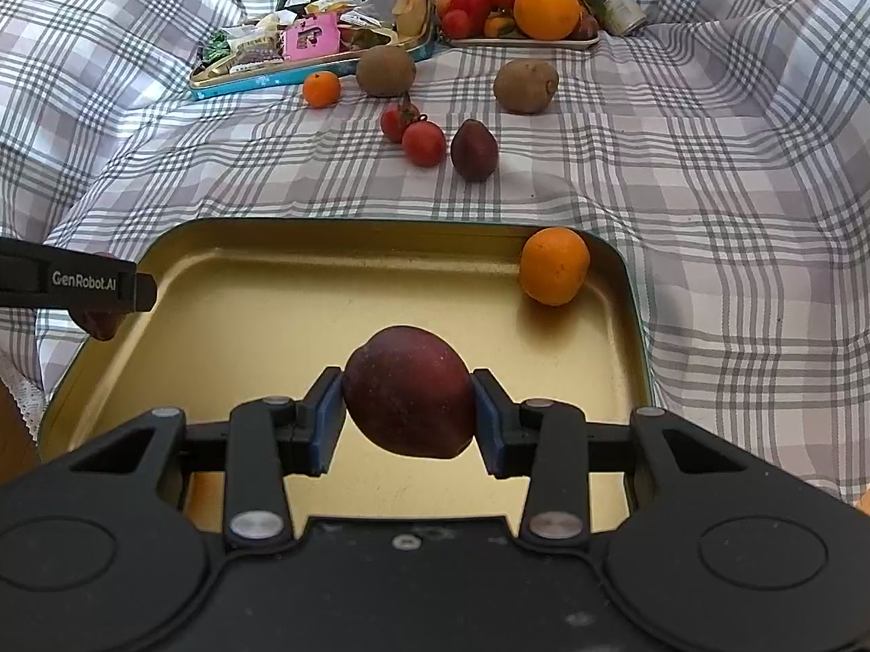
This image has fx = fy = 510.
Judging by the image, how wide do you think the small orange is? 4 centimetres
